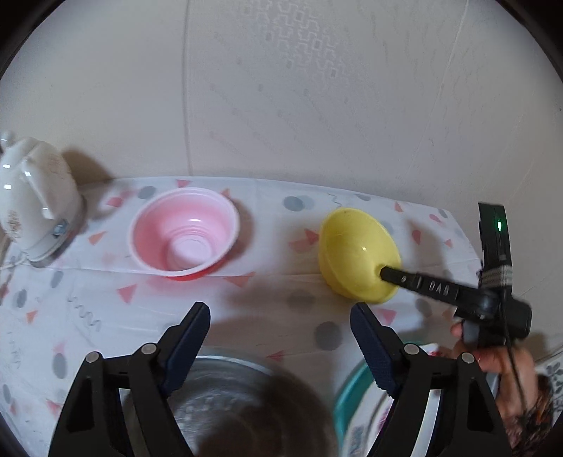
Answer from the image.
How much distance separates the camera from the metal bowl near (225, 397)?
Approximately 14.8 cm.

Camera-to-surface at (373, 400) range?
Approximately 13.8 cm.

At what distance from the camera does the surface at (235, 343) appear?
Approximately 18.4 cm.

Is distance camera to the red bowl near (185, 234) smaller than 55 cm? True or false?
True.

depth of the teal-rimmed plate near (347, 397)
Approximately 15.6 cm.

